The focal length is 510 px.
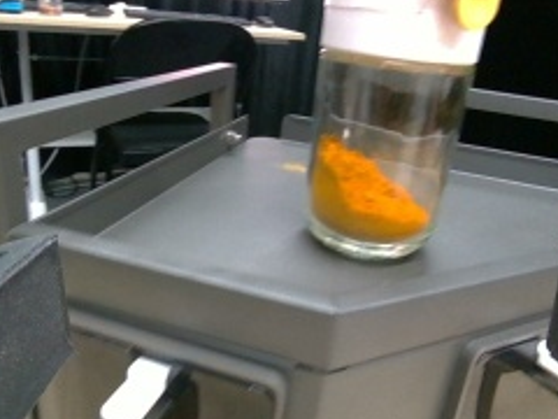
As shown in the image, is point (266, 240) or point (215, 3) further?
point (215, 3)

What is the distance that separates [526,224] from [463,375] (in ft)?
0.407

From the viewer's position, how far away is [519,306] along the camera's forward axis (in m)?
0.180

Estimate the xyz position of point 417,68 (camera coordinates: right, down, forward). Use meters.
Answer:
(0.049, -0.049, 0.182)

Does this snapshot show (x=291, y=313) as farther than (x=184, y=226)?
No

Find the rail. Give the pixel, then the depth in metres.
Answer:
(96, 105), 0.199 metres

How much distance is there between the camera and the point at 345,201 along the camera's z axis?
207 mm

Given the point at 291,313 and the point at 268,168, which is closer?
the point at 291,313

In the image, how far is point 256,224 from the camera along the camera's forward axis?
244mm

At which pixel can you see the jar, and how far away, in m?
(380, 145), 0.195 m

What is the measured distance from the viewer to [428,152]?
19.9 cm

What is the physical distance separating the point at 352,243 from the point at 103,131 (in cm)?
153.9

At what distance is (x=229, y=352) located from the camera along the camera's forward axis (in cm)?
15.6

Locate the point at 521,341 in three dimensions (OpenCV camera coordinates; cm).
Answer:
(8.8, 4.8, 18.3)

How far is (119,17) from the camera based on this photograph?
1668 mm

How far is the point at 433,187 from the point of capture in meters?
0.208

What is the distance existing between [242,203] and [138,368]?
4.77 inches

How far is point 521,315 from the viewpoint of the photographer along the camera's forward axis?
0.601 feet

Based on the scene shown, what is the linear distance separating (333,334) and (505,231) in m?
0.156
